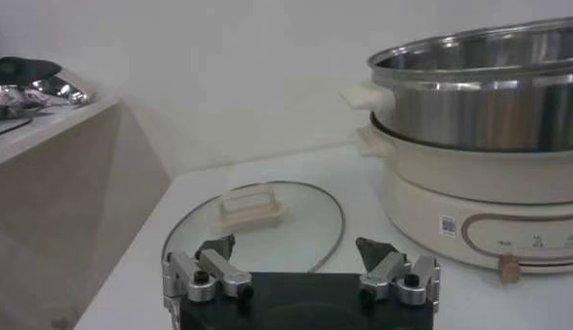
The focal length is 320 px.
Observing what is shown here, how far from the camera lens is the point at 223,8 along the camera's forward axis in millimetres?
609

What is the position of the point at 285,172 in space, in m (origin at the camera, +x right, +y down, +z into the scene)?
(-0.002, 0.015, 0.652)

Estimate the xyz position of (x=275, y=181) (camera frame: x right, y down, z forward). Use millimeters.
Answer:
(-21, 32, 616)

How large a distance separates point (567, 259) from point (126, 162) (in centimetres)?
79.4

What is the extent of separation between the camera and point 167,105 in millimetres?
693

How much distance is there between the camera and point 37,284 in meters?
0.926

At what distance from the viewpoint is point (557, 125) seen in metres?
0.249

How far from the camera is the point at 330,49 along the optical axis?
2.113 ft

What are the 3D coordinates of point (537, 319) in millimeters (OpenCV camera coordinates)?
(229, 141, 290)

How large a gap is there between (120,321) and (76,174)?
1.710 feet

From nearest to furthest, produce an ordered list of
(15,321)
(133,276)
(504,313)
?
(504,313) → (133,276) → (15,321)

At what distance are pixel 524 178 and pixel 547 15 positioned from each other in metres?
0.531

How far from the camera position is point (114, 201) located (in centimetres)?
79.9

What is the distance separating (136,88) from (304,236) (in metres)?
0.488

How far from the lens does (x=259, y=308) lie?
0.448 ft

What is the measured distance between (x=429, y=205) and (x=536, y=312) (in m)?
0.132

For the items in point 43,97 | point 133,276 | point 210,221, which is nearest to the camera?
point 133,276

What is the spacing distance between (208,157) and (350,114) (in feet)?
1.115

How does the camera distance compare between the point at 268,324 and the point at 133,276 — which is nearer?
the point at 268,324

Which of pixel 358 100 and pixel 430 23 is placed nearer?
pixel 358 100

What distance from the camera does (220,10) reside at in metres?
0.611

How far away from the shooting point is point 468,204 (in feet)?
1.035

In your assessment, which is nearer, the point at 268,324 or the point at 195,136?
the point at 268,324
